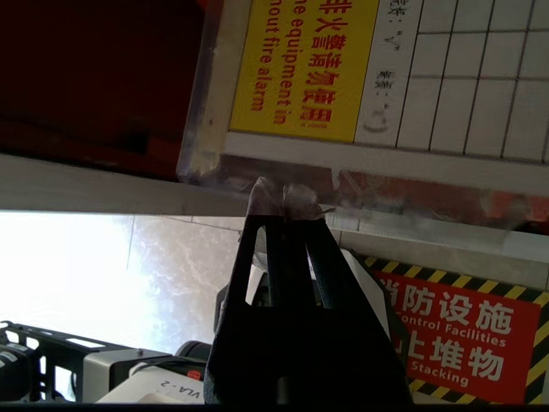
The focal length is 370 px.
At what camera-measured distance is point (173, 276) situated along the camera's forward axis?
1607 millimetres

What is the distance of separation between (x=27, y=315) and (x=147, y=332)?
82.3cm

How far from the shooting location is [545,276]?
1.054 meters

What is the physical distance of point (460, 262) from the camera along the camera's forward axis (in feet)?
3.729

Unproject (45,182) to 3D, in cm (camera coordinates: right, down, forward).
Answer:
(-8.9, -0.9, 13.7)

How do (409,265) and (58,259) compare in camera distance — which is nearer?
(409,265)

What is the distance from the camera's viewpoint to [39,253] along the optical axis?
194.0 centimetres

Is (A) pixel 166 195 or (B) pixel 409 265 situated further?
(B) pixel 409 265

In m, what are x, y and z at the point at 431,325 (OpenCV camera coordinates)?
(0.484, 0.370, 1.169)

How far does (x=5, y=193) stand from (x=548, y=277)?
127.1 centimetres

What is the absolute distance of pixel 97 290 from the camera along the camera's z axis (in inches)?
69.81

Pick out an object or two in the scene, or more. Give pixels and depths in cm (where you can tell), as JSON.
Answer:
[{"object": "red hazard-striped floor sign", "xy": [460, 338], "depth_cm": 113.9}, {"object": "card", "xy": [397, 86]}]

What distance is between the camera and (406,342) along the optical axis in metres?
1.197

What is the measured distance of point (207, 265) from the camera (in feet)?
5.066

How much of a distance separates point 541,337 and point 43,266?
2.174 metres

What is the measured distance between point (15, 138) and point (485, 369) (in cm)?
131.5

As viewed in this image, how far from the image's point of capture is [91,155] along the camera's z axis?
174 millimetres

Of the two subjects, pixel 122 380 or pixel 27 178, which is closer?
pixel 27 178
